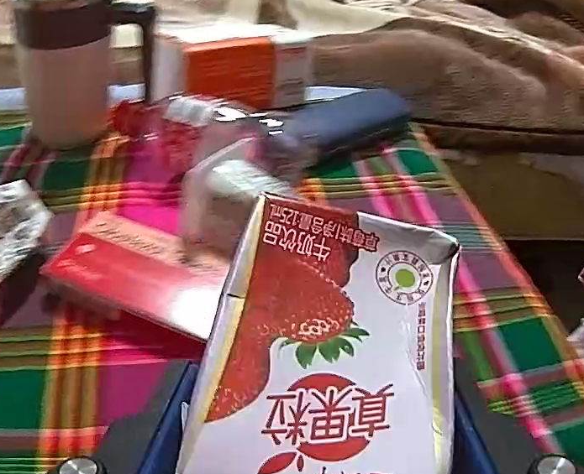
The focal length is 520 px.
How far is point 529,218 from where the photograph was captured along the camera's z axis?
30.40 inches

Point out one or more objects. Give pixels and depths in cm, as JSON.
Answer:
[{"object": "red-and-white strawberry milk carton", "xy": [326, 362], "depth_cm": 9.8}]

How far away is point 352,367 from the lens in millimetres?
97

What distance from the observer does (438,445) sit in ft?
0.287

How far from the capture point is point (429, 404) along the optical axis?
9.3cm

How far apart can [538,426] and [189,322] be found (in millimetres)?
184

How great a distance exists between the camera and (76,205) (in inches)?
13.16

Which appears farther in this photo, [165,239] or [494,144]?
[494,144]

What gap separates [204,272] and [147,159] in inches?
5.90

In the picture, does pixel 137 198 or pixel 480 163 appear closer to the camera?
pixel 137 198

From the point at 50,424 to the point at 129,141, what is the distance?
254 mm

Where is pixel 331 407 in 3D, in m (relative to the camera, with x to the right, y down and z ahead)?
(0.007, 0.032, 0.092)

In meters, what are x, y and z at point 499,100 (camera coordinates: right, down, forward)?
(0.301, -0.201, 0.694)

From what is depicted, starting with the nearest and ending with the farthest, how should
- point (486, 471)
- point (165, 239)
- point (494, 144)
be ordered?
point (486, 471)
point (165, 239)
point (494, 144)

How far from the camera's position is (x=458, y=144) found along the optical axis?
704 millimetres

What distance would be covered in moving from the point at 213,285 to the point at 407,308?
0.570 ft

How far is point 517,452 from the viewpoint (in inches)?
3.12

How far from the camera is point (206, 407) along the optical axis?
0.091m
